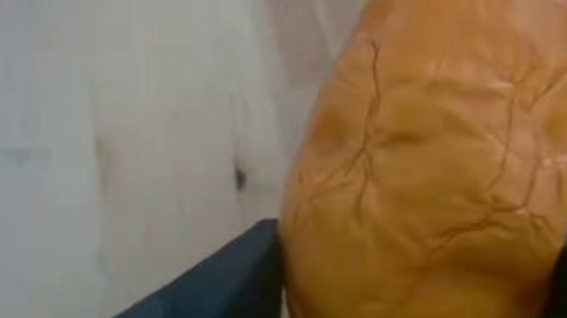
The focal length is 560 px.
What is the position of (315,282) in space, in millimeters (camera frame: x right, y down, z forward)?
(5, 19, 86)

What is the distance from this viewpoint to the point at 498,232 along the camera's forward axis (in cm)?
7.6

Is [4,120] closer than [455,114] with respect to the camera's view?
No

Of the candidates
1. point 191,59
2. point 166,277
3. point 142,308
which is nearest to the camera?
point 142,308

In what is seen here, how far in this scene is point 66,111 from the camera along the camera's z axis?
0.149 meters

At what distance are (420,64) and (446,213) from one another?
23mm

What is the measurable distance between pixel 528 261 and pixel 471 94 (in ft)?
0.086

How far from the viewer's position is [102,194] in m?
0.139

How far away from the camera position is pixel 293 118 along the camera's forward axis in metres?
0.149

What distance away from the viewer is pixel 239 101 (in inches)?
5.95

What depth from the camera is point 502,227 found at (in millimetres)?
76

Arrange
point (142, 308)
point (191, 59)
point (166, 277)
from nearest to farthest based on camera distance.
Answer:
1. point (142, 308)
2. point (166, 277)
3. point (191, 59)

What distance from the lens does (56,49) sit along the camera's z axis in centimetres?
15.7

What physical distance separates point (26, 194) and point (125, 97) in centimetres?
3.3

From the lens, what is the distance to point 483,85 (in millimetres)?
80

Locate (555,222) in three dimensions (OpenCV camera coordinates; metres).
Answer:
(0.041, 0.010, 0.079)

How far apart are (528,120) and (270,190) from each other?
0.240 feet

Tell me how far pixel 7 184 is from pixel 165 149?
0.036 meters

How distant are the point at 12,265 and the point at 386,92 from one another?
94mm

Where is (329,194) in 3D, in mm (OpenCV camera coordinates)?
(7, 5, 86)

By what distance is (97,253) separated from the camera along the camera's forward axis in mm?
133

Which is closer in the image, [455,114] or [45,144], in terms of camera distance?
[455,114]
